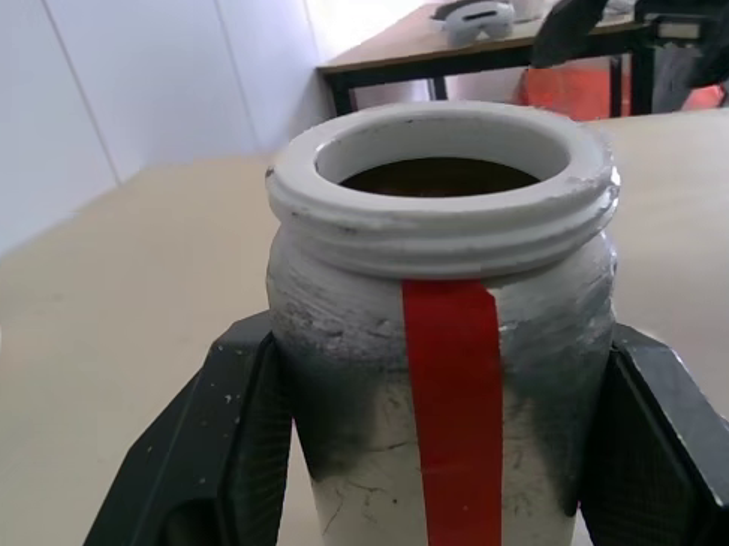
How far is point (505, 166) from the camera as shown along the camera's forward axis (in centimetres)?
8.2

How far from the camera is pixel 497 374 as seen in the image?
63 millimetres

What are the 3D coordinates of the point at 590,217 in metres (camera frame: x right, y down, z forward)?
(0.024, -0.006, 0.063)

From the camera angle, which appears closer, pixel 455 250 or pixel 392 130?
pixel 455 250

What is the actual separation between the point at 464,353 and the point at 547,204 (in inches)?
0.70

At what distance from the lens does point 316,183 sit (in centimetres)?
6.9

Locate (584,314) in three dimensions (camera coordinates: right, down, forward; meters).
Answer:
(0.025, 0.005, 0.066)

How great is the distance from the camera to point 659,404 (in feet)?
0.21

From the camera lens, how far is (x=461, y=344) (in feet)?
0.20

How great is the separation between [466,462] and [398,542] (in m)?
0.02

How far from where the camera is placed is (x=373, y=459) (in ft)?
0.24

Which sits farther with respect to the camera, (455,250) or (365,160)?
(365,160)

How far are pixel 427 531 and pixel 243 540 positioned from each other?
2.4 cm

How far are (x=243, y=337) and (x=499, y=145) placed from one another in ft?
0.14

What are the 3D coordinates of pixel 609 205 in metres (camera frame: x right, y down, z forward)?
(0.028, -0.008, 0.066)

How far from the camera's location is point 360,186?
0.08 m

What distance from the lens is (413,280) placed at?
63 mm

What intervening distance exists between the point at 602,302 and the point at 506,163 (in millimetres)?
24

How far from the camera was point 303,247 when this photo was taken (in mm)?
68
